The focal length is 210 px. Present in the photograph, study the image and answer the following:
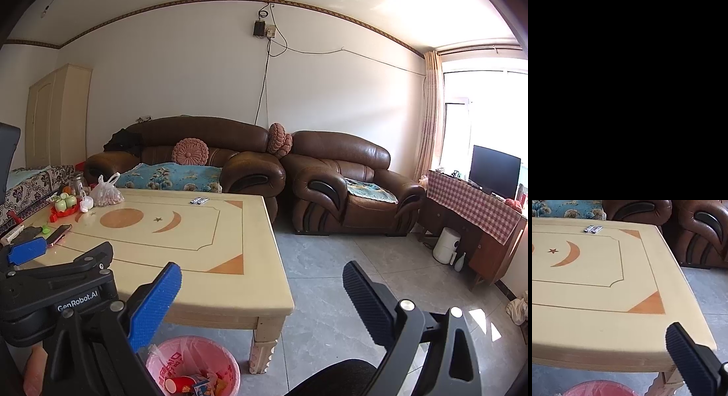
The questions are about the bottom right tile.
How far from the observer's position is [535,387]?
74.6 cm

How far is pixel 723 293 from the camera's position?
4.903 ft

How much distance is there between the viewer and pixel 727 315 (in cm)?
129.8

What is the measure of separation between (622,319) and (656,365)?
0.146m

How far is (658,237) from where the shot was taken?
934mm

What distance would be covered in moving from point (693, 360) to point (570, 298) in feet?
1.524

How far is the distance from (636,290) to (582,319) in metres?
0.187

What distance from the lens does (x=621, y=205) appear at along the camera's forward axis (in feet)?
4.359

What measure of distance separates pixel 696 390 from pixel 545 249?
732 millimetres

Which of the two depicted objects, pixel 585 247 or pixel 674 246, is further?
pixel 674 246

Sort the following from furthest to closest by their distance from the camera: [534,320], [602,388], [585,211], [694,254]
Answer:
[694,254]
[585,211]
[602,388]
[534,320]

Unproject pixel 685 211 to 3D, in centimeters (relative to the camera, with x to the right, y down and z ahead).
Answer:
(43.4, -60.7, 140.1)

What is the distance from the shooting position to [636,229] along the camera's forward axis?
0.969m

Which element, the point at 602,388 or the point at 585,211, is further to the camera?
the point at 585,211

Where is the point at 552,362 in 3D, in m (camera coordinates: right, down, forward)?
(-0.164, 0.146, 0.423)

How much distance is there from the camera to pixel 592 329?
1.495 feet

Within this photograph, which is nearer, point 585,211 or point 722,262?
point 585,211

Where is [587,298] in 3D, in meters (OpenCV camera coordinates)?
(-0.110, 0.001, 0.533)

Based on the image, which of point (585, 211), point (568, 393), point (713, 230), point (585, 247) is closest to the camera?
point (568, 393)

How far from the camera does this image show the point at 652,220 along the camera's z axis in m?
1.398

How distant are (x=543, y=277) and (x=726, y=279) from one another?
1.557m

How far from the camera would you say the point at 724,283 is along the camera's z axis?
161.4 centimetres

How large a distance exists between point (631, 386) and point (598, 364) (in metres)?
0.474
